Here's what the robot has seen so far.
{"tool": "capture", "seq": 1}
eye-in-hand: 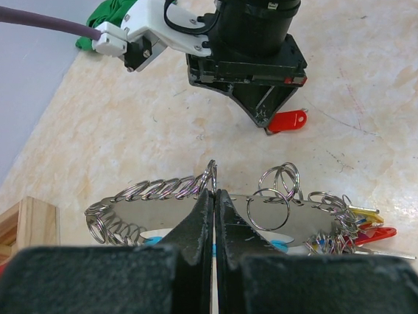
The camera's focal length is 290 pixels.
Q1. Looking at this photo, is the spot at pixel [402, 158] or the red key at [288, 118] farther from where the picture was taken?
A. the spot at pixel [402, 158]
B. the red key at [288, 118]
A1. B

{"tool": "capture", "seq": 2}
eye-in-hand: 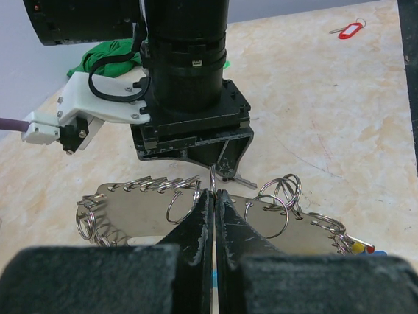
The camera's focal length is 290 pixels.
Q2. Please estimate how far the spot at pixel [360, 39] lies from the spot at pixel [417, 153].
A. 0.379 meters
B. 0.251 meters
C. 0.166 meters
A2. B

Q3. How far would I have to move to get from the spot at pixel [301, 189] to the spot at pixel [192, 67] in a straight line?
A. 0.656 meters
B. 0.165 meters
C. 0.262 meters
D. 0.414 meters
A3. B

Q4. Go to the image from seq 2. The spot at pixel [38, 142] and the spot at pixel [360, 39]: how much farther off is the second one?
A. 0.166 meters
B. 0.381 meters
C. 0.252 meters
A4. C

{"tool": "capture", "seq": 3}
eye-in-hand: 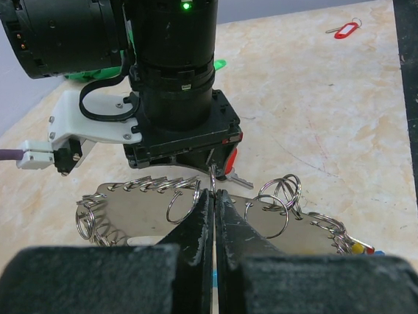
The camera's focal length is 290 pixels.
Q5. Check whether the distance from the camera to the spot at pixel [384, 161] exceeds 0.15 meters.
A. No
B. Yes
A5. B

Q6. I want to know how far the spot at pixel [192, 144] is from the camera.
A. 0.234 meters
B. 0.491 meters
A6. A

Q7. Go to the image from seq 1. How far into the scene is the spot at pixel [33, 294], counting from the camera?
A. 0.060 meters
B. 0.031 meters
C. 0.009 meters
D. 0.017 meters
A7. B

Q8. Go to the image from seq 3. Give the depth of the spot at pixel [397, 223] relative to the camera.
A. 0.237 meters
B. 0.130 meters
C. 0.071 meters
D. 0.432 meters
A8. A

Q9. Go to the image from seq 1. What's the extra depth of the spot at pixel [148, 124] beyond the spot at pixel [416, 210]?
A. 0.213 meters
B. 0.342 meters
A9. A

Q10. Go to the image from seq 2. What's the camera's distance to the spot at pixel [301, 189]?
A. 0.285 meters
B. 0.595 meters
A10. A

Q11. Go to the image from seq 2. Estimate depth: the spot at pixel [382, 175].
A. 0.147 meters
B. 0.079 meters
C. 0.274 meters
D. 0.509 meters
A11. C

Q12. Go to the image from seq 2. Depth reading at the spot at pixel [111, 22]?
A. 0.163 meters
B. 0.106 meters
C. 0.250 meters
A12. A

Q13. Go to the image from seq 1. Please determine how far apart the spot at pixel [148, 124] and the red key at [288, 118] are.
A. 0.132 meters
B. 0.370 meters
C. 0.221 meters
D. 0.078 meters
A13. C

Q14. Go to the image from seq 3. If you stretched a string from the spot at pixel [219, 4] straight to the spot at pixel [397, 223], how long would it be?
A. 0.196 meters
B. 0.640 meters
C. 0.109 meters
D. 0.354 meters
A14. B

